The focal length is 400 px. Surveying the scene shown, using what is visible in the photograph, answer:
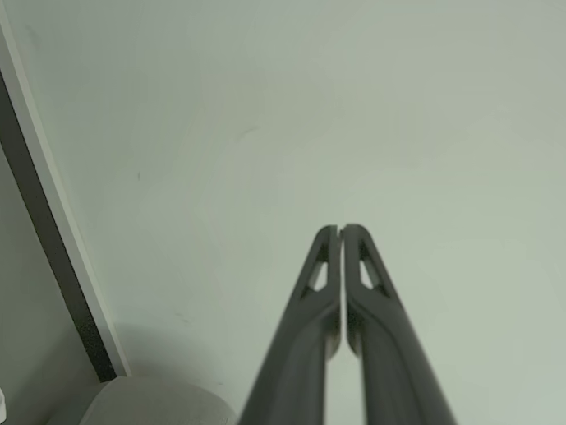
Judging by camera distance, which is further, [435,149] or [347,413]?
[347,413]

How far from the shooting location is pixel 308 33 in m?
0.507

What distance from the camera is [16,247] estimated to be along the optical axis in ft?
2.213

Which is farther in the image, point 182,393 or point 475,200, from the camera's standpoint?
point 182,393

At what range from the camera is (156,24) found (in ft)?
1.729

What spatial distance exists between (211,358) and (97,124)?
1.611 ft

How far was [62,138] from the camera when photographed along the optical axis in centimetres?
62.7

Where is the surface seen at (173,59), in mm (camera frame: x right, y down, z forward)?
(-143, -203, 546)

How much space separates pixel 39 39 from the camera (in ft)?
1.827

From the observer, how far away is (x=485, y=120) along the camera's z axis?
530mm

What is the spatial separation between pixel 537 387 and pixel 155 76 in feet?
3.004

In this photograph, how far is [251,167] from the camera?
61.1 centimetres

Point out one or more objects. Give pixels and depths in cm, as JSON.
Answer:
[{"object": "bare wall", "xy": [462, 98], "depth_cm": 52.0}]

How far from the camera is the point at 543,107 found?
50.9cm

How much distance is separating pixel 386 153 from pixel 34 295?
62.4 centimetres

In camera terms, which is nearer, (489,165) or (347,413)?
(489,165)

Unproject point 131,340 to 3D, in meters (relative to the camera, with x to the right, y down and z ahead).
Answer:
(-0.296, 0.253, 0.832)

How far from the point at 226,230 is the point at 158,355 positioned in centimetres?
34.9
